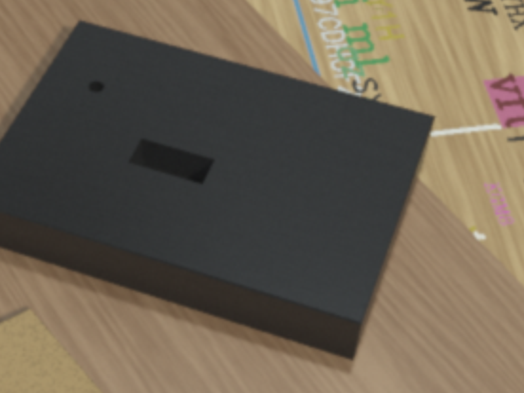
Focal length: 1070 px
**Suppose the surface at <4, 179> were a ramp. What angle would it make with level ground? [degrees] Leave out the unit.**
0

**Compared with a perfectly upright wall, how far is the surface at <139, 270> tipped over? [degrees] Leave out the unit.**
0

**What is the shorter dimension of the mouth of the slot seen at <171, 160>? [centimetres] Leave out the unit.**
0.9

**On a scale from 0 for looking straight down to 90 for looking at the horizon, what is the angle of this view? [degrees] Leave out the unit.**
40

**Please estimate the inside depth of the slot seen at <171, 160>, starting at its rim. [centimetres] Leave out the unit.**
1.0

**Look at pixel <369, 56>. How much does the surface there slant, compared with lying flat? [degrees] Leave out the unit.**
0

